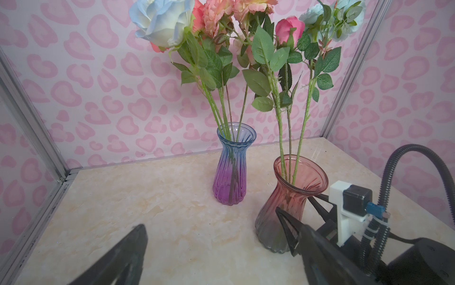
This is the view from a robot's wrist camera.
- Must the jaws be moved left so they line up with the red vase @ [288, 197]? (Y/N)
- N
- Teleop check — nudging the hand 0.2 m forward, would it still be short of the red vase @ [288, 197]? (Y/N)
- N
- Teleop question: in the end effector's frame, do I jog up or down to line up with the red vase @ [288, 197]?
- down
